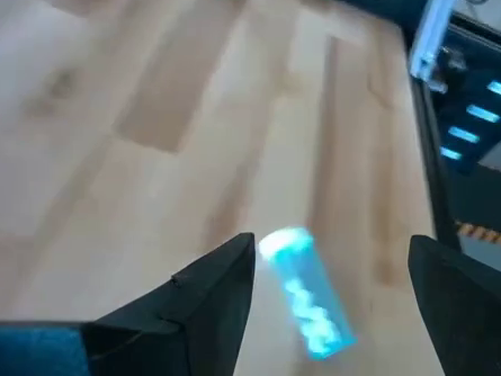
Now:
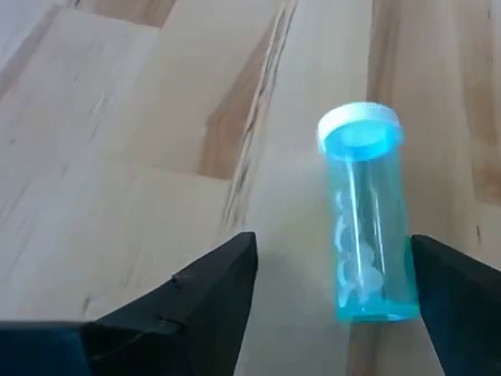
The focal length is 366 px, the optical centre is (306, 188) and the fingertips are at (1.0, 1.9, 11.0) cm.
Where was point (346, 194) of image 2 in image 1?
[294, 277]
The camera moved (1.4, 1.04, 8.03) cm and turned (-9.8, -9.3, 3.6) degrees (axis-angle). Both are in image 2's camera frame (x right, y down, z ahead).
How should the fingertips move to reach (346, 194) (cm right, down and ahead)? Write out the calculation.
Same point in image 1: (294, 277)
Lens distortion: small
With the camera's turn undone = (294, 277) rotated by (9.8, 9.3, -3.6) degrees = (357, 212)
Shift in y = 212 − 194 = 18 px
Pixels from centre = 212 − 188 = 24 px
Depth = (focal length × move down − pixels from centre × move ahead) ÷ shift = (366 × 1.04 − 24 × 8.03) ÷ 18 = (380.64 − 192.72) ÷ 18 = 187.92 ÷ 18 = 10.4 cm
Right of the camera = (x − centre x) × depth ÷ focal length = (346 − 306) × 10.4 ÷ 366 = 1.1 cm
Down from the camera = (y − centre y) × depth ÷ focal length = (194 − 188) × 10.4 ÷ 366 = 0.2 cm
From the fingertips = (right, down, depth) − fingertips = (1.1, 0.2, 10.4) − (1.0, 1.9, 11.0) = (0.1, -1.7, -0.6) cm
If I closed now, would that point be between the fingertips? no
